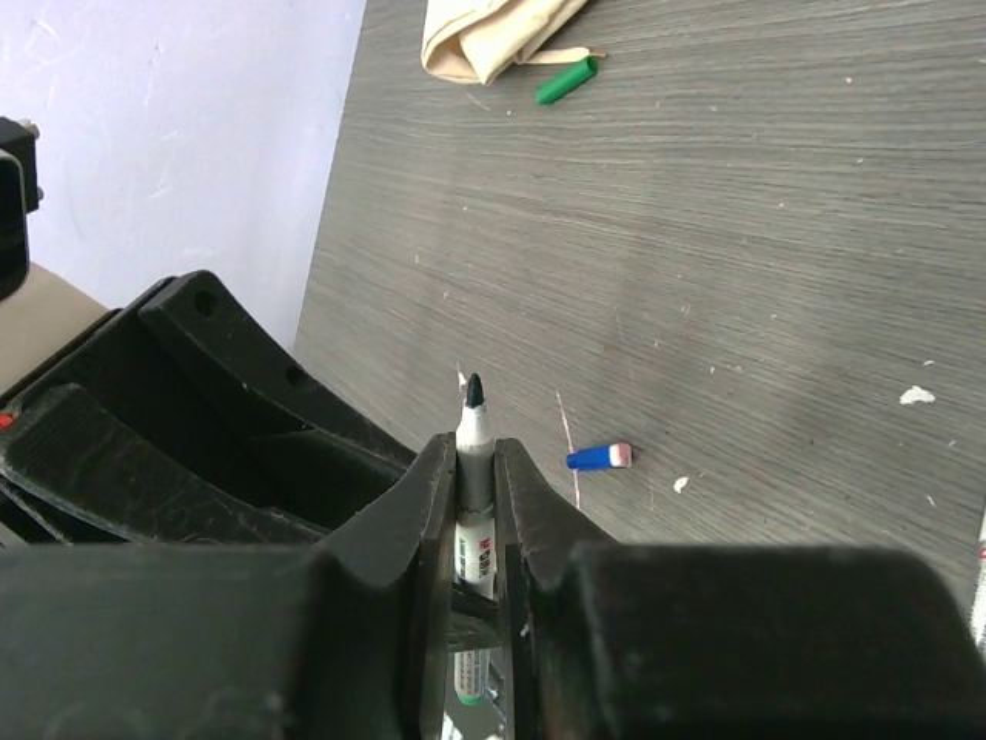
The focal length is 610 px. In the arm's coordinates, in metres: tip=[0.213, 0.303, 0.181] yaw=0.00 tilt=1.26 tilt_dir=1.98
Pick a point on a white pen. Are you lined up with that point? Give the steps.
White pen: pixel (473, 438)
Where the gripper would land, going straight down: (791, 465)
Error right in the image ~ 0.017 m, ignoring height (the point only appears left of the landing spot because of the viewpoint)
Error up in the image ~ 0.001 m
Image right, in the arm's axes = (cos(yaw), sin(yaw)) = (cos(0.00), sin(0.00)) = (1.000, 0.000)
Image up, in the arm's axes = (-sin(yaw), cos(yaw)) = (0.000, 1.000)
Move = error right * image right + error up * image up = 0.017 * (1.000, 0.000) + 0.001 * (0.000, 1.000) = (0.017, 0.001) m
Target = tip + move = (0.213, 0.303) + (0.017, 0.001) = (0.230, 0.304) m
Distance to move = sqrt(0.017**2 + 0.001**2) = 0.017 m
Lined up (within 0.02 m)? 0.017 < 0.02, so yes
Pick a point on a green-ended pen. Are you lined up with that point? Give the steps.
Green-ended pen: pixel (583, 70)
Where the gripper would land, going straight down: (791, 465)
Error right in the image ~ -0.089 m
Error up in the image ~ 0.232 m
Image right, in the arm's axes = (cos(yaw), sin(yaw)) = (cos(0.00), sin(0.00)) = (1.000, 0.000)
Image up, in the arm's axes = (-sin(yaw), cos(yaw)) = (0.000, 1.000)
Move = error right * image right + error up * image up = -0.089 * (1.000, 0.000) + 0.232 * (0.000, 1.000) = (-0.089, 0.232) m
Target = tip + move = (0.213, 0.303) + (-0.089, 0.232) = (0.124, 0.535) m
Distance to move = sqrt((-0.089)**2 + 0.232**2) = 0.248 m
Lined up (within 0.02 m)? 0.248 >= 0.02, so no
